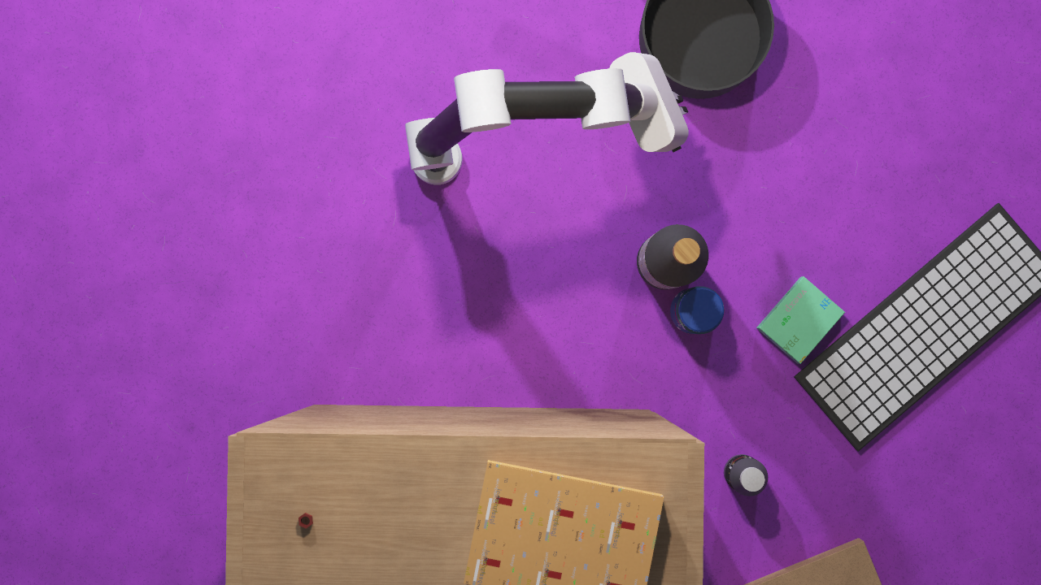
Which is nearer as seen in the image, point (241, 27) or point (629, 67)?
point (629, 67)

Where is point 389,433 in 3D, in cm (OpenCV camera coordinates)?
(-12.9, 13.9, 165.2)

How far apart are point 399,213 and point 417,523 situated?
0.705 meters

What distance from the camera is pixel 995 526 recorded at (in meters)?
2.238

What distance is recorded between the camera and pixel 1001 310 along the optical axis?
87.69 inches

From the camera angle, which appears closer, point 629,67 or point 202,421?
point 629,67

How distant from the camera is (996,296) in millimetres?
2231

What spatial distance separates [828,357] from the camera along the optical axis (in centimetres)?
222.9

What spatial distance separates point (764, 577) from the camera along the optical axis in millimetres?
2229

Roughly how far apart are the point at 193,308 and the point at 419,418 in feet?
1.542

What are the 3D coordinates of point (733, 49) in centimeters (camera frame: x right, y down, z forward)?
(28.5, -32.5, 224.8)

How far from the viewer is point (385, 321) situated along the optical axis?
2.245 meters

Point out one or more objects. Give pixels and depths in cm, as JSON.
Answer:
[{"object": "bottle", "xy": [746, 474], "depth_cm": 213.1}, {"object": "jar", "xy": [697, 310], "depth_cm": 213.2}]

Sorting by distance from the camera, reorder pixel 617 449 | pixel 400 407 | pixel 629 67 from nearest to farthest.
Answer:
pixel 617 449
pixel 629 67
pixel 400 407

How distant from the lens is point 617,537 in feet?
5.254

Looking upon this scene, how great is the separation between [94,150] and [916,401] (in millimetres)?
1146

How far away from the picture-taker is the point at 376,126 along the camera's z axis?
88.61 inches

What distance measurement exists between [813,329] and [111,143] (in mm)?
968
